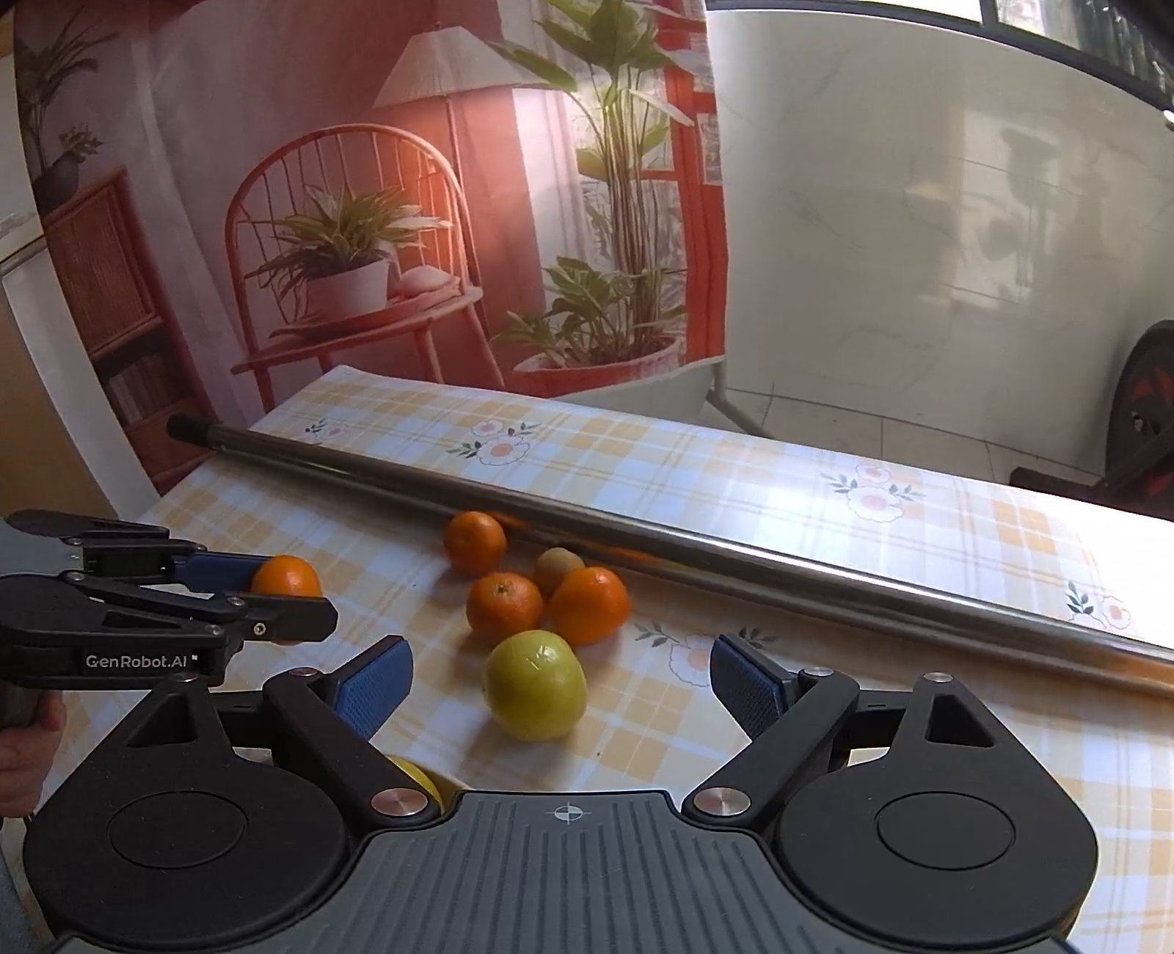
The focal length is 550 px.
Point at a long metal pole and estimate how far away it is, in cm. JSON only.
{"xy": [808, 588], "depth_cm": 24.0}
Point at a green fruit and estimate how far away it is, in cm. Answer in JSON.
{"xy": [532, 684], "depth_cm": 20.6}
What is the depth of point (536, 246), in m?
0.870
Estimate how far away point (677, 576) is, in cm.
27.2
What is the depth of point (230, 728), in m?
0.072
